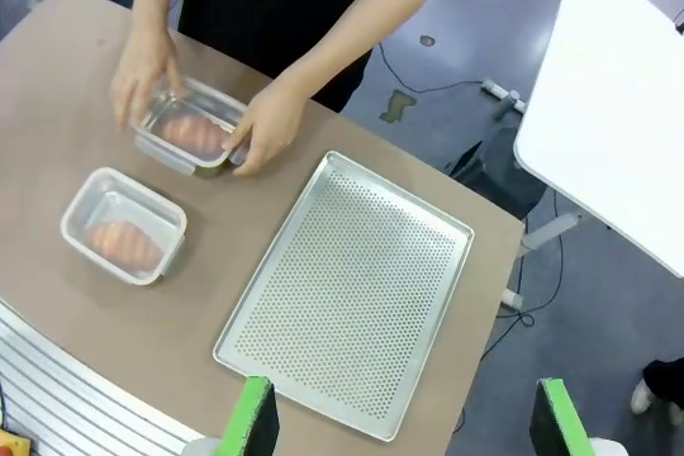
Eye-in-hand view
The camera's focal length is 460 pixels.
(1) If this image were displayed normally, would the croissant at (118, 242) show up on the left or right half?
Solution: Left.
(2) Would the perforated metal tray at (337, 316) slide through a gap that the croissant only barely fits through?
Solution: No.
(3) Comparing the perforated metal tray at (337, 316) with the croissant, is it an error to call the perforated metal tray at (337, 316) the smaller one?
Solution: Yes.
